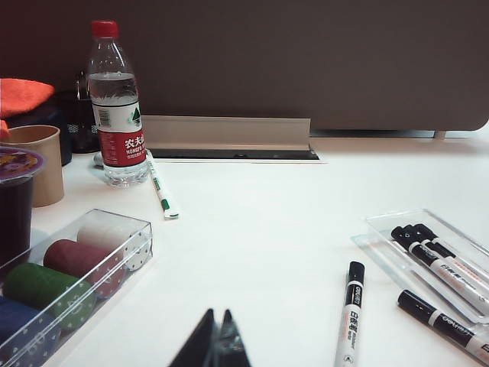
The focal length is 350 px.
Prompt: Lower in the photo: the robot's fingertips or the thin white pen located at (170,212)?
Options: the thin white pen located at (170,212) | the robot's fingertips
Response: the robot's fingertips

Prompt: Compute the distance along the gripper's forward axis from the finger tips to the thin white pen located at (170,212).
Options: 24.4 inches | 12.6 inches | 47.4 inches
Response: 12.6 inches

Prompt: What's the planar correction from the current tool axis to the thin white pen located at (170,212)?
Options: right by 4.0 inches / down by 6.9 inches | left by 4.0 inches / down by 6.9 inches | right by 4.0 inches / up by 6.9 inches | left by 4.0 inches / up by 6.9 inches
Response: left by 4.0 inches / down by 6.9 inches

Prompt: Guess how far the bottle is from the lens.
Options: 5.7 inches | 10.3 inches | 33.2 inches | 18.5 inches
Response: 18.5 inches

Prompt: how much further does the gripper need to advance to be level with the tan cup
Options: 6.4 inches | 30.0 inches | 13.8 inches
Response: 13.8 inches

